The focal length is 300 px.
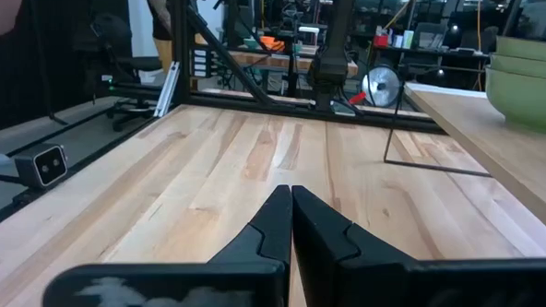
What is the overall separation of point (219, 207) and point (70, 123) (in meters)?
2.80

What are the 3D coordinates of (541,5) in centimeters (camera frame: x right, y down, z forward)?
(277.5, -153.2, 309.9)

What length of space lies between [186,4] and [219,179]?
18.50 inches

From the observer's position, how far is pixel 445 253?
1.144ft

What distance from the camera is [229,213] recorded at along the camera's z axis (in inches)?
15.10

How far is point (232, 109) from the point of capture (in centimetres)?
77.4

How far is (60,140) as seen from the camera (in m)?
2.27

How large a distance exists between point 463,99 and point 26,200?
594mm

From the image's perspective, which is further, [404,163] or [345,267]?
[404,163]

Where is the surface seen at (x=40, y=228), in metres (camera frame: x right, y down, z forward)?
(-0.258, 0.083, 0.326)

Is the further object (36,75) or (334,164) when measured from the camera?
(36,75)

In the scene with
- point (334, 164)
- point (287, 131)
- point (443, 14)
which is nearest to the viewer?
point (334, 164)

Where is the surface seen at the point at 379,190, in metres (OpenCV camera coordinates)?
(0.166, 0.057, 0.468)

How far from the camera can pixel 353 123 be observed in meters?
0.75

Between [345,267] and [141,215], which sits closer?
[345,267]

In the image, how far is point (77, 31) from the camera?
7.559ft

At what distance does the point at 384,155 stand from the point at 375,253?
56.7cm

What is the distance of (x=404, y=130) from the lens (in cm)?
73.1

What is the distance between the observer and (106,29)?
2.32 metres

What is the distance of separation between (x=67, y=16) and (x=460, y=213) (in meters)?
3.25

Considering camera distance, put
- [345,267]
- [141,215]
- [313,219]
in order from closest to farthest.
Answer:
1. [345,267]
2. [313,219]
3. [141,215]

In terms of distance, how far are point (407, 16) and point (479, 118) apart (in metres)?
3.57

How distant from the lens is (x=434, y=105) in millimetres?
381
